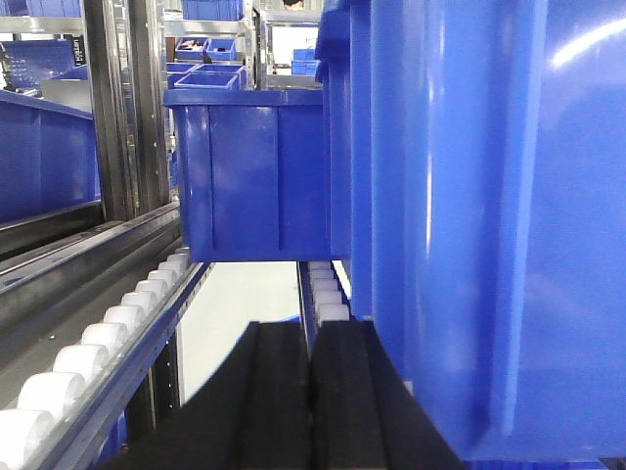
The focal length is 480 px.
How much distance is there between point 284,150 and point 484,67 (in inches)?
15.02

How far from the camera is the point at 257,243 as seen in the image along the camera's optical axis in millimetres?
544

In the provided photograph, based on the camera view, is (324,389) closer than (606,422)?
Yes

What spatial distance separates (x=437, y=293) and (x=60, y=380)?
0.821 feet

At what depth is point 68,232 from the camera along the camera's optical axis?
0.747 m

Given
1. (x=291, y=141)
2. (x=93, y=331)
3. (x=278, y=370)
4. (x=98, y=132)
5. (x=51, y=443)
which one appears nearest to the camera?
(x=278, y=370)

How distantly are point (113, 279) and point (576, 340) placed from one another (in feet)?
1.506

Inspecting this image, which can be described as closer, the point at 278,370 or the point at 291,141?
the point at 278,370

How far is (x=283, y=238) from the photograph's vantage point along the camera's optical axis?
0.542 meters

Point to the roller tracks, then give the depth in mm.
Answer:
(109,334), 375 mm

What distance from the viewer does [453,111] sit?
14.5 centimetres

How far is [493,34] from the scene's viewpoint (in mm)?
139

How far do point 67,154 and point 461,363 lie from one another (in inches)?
31.09

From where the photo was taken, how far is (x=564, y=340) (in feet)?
0.560

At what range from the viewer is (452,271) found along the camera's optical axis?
0.156 meters

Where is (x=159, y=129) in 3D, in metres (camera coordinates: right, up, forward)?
(-0.262, 0.157, 0.902)

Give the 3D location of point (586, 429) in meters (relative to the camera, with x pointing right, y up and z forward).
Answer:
(0.104, -0.079, 0.177)

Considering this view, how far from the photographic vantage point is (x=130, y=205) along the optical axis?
0.852m
